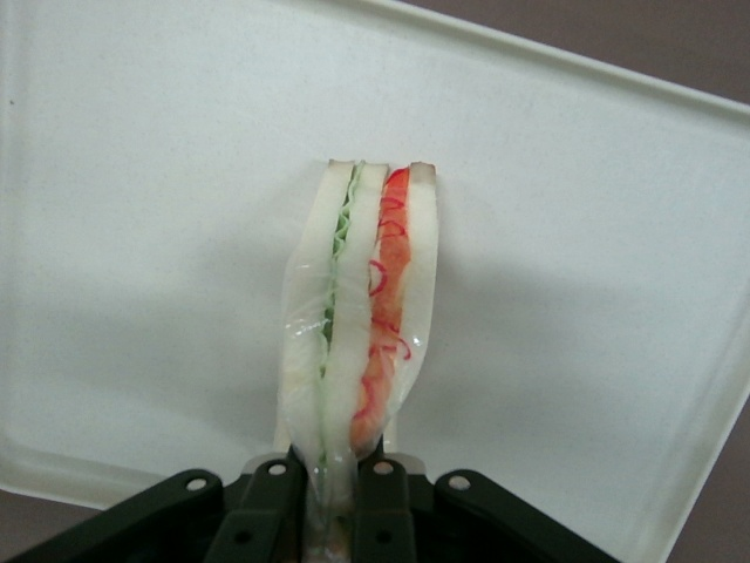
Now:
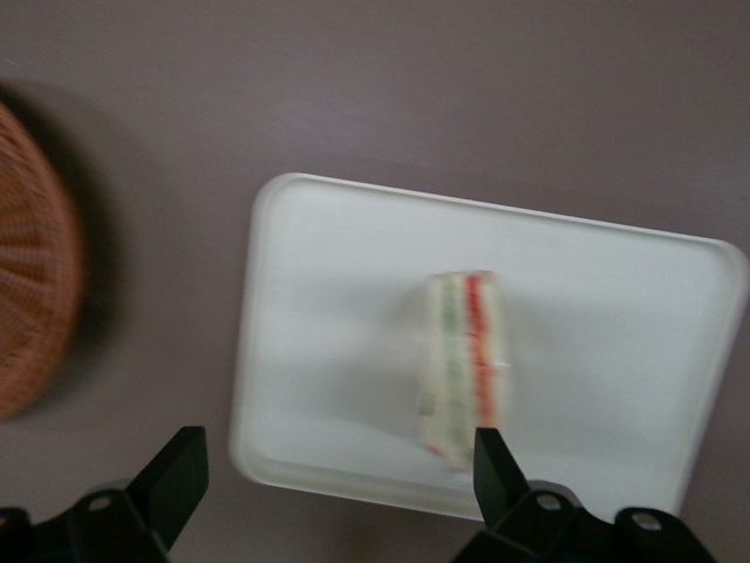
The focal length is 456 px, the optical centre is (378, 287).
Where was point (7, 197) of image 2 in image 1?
out of view
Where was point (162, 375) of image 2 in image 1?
out of view
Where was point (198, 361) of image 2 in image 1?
out of view
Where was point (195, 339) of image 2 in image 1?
out of view
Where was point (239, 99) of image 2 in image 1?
out of view
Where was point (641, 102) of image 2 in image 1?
out of view
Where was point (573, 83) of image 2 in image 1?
out of view
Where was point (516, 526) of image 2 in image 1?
on the gripper
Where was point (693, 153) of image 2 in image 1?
out of view
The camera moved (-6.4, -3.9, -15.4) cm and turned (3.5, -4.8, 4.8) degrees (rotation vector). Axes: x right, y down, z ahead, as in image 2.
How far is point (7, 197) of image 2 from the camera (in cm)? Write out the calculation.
Match in image 1: out of view, so can't triangulate
Estimated depth: about 35.0 cm
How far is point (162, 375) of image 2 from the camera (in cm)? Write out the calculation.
Match in image 1: out of view, so can't triangulate
Estimated depth: about 39.1 cm
